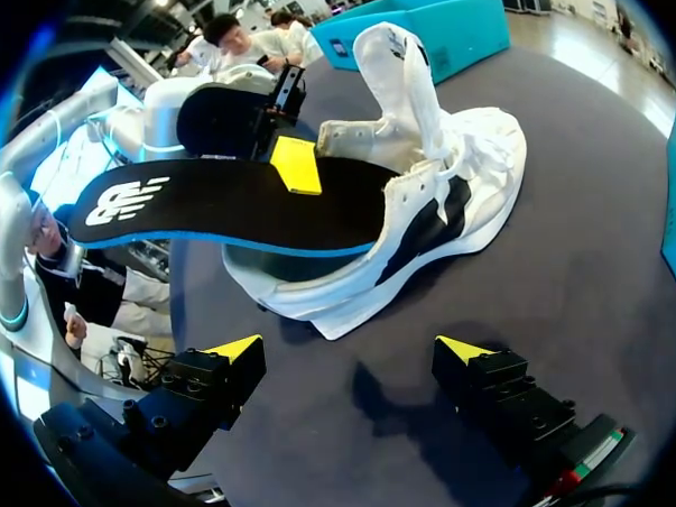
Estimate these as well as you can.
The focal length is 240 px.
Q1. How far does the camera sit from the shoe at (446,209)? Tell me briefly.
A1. From the lens, the shoe at (446,209) is about 14.9 centimeters away.

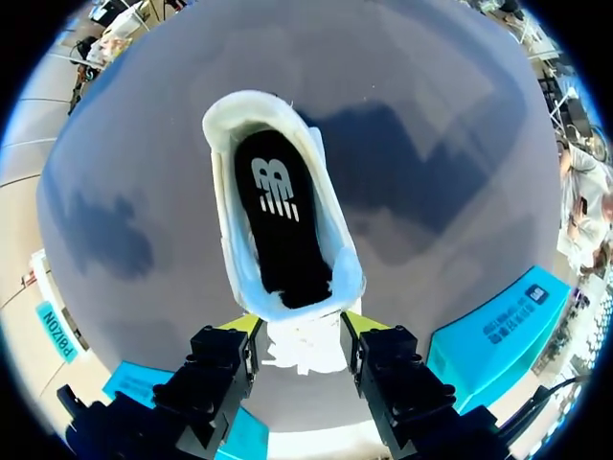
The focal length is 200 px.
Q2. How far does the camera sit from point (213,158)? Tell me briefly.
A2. From the lens, point (213,158) is about 11.0 centimeters away.

